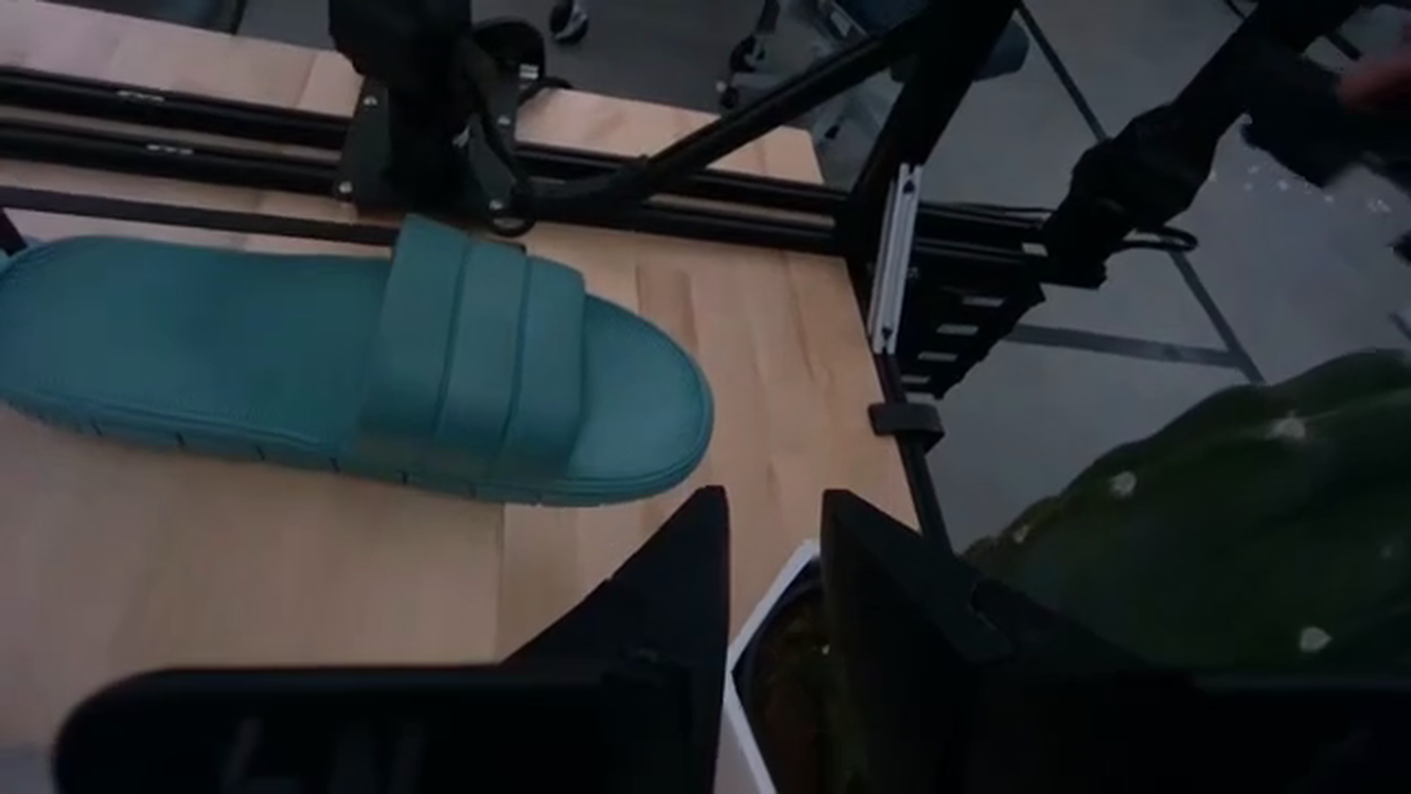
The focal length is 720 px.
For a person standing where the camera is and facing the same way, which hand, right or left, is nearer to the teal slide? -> left
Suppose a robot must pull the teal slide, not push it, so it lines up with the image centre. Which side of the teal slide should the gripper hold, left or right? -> right
